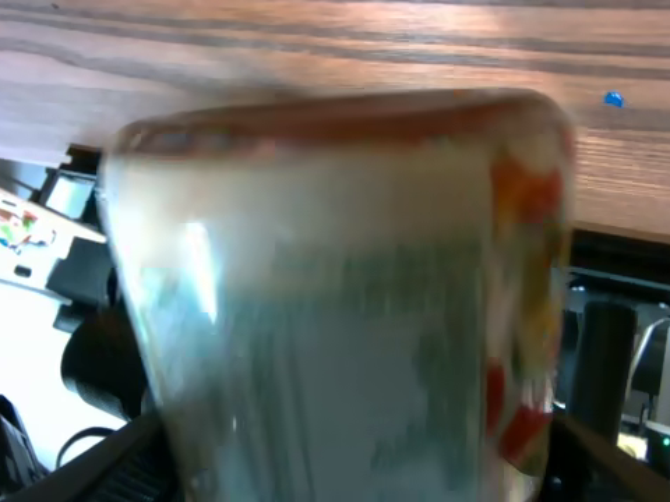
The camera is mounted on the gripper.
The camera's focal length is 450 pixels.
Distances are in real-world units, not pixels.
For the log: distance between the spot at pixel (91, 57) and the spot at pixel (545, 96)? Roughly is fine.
Approximately 19 cm.
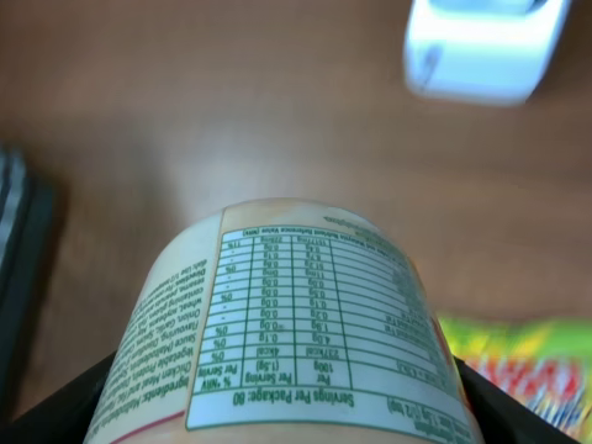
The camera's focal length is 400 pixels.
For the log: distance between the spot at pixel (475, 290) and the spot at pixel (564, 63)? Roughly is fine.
Approximately 18 cm.
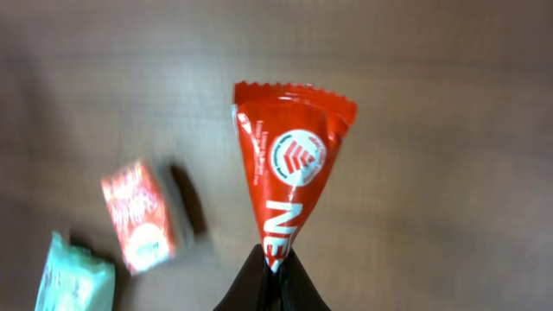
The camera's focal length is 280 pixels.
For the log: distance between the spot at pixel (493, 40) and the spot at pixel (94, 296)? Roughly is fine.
Approximately 33 cm.
